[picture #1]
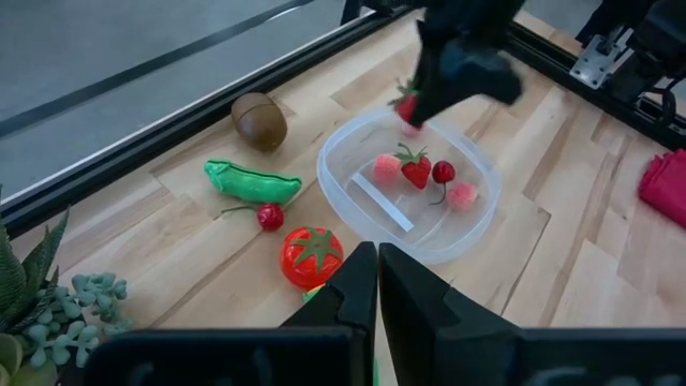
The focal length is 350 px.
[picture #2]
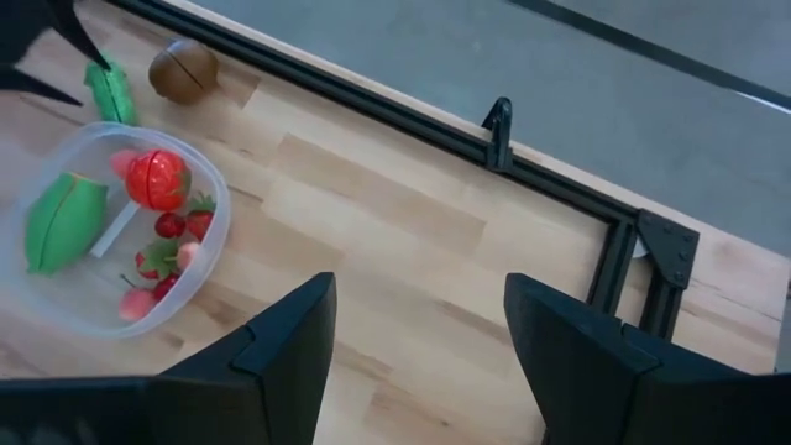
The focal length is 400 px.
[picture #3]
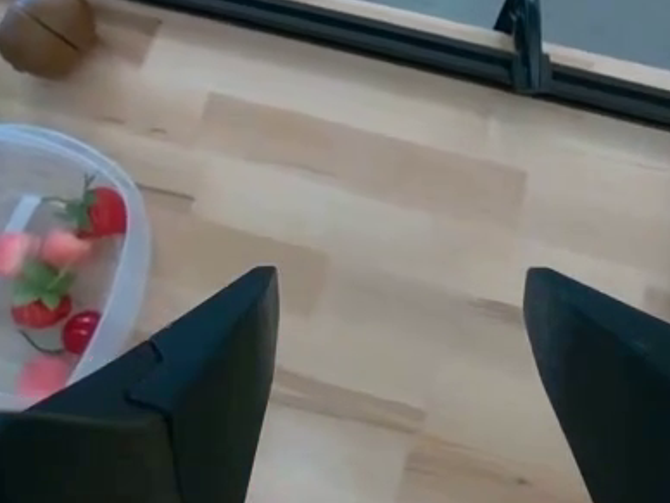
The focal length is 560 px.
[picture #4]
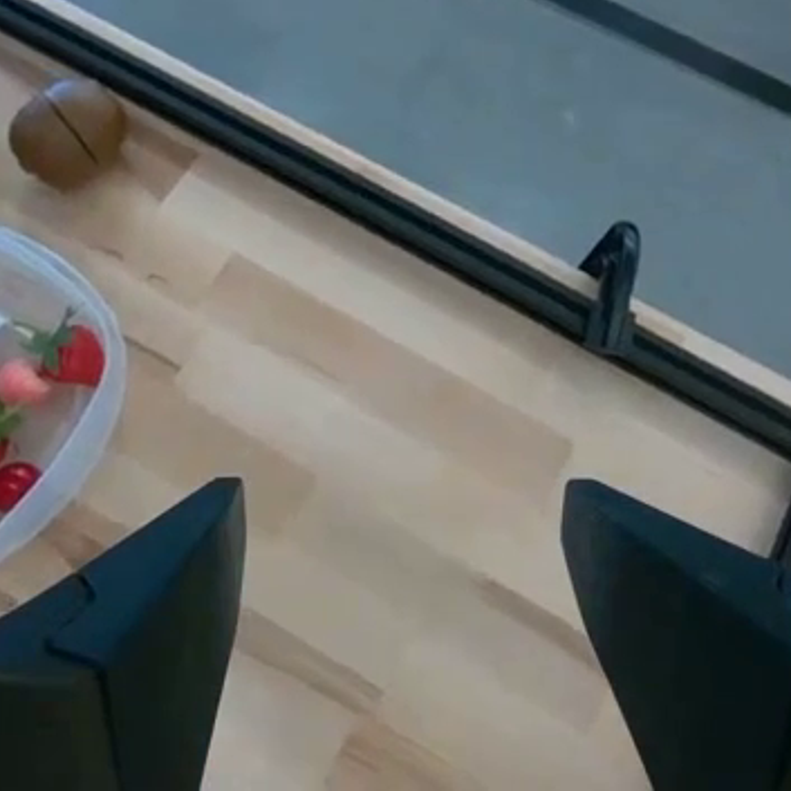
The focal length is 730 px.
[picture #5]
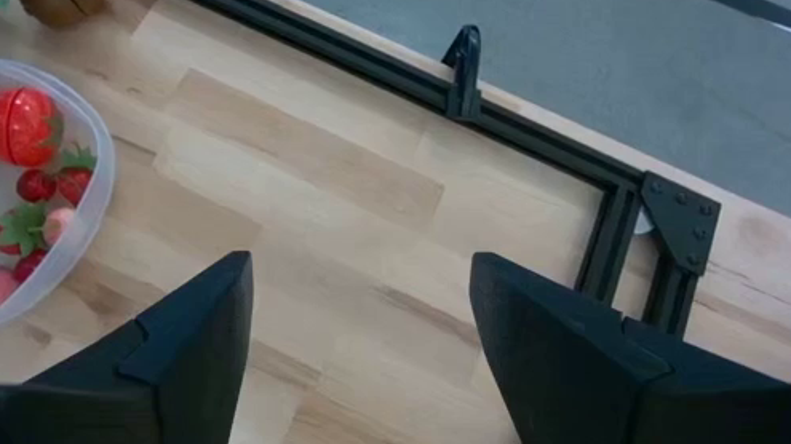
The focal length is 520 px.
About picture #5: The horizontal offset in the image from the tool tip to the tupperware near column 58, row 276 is 18 cm to the left.
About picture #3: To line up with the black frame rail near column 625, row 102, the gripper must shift right.
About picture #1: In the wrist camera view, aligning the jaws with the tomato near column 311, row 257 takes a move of 4 cm to the left and 8 cm down.
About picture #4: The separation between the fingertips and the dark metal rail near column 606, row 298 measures 32 cm.
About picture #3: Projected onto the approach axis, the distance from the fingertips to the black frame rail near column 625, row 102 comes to 27 cm.
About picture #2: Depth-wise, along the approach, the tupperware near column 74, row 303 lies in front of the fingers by 21 cm.
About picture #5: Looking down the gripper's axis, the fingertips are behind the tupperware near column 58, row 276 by 19 cm.
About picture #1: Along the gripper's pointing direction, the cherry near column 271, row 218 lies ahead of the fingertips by 20 cm.
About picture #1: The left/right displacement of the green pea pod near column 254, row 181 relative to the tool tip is 10 cm to the left.
